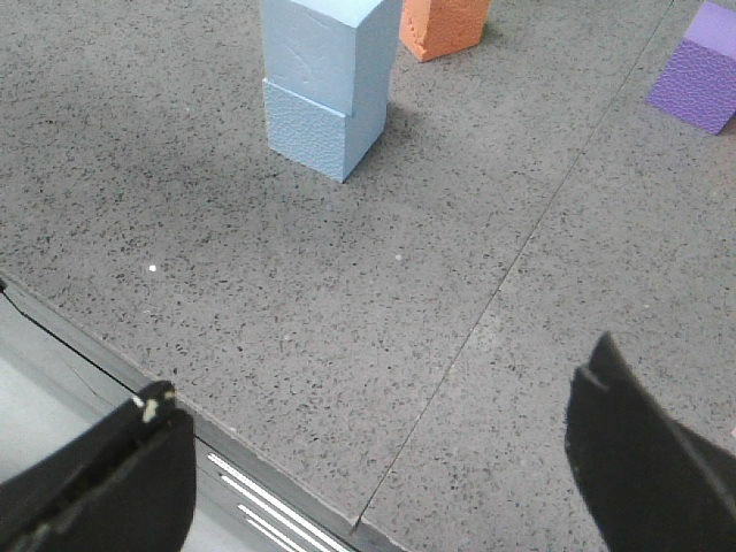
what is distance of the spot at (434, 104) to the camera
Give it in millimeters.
The camera is 435 millimeters from the spot at (434, 104).
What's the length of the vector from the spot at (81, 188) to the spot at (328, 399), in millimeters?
Approximately 212 millimeters.
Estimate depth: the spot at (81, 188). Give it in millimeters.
It's roughly 366 millimeters from the lens.
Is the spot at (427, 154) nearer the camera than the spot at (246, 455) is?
no
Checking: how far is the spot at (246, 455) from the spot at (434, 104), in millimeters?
That's roughly 286 millimeters.
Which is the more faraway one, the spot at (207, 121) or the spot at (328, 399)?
The spot at (207, 121), I'd say.
